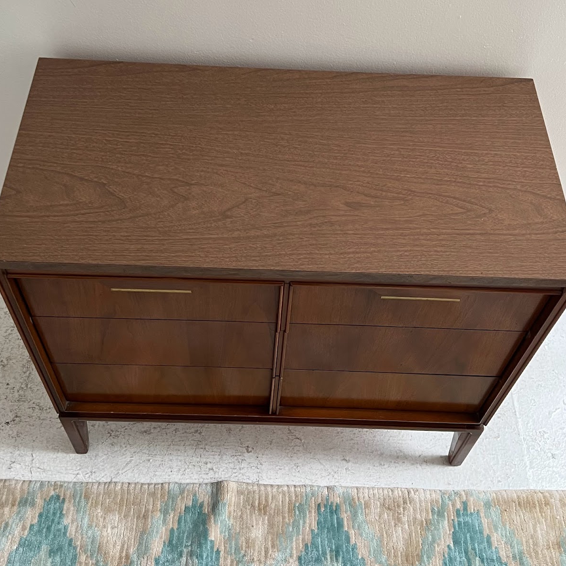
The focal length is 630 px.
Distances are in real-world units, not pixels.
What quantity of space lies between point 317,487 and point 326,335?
1.45 ft

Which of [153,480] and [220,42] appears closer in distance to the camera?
[220,42]

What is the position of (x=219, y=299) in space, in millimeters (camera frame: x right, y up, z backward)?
(-92, -24, -911)

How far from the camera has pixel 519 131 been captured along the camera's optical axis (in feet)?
3.31

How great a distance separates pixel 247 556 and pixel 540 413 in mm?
712

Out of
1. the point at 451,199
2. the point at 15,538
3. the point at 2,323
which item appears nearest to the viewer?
the point at 451,199

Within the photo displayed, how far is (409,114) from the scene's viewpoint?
1016mm

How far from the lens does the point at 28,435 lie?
1.32m

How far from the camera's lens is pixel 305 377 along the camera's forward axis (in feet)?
3.55

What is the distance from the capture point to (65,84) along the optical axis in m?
1.01

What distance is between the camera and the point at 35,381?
1.39m

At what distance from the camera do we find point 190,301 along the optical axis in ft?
3.01

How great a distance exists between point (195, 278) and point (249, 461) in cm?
58

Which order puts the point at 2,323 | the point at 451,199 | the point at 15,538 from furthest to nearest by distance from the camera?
the point at 2,323, the point at 15,538, the point at 451,199

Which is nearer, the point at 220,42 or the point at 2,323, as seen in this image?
the point at 220,42

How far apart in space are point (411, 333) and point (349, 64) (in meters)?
0.48

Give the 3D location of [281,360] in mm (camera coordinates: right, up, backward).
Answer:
(-2, -128, -1037)

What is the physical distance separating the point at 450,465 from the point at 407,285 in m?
0.62

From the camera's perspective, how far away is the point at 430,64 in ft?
3.58

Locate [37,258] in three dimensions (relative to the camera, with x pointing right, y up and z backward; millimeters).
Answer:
(-323, 32, -827)

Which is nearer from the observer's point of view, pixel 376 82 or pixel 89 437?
pixel 376 82

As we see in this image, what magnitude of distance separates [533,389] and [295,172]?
859 millimetres

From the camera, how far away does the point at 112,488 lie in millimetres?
1254
